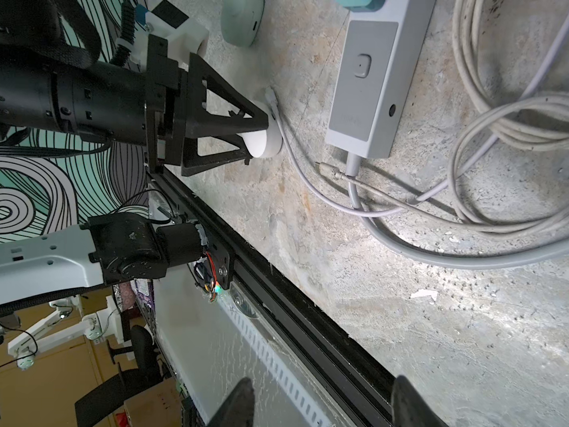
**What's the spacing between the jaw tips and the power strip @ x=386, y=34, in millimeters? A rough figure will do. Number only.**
187

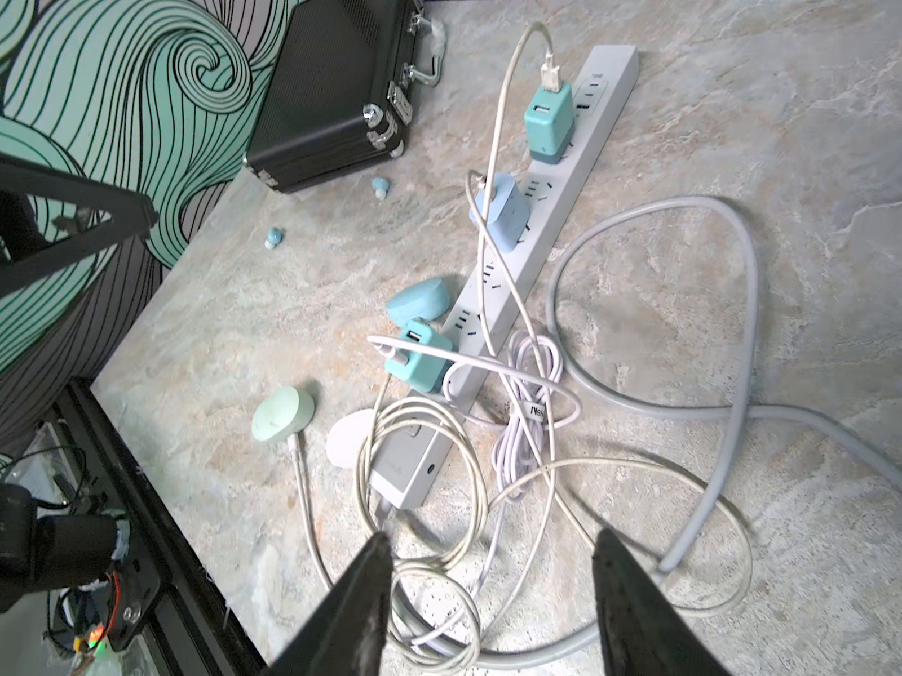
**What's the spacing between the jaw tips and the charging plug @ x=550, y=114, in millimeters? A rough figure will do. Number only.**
303

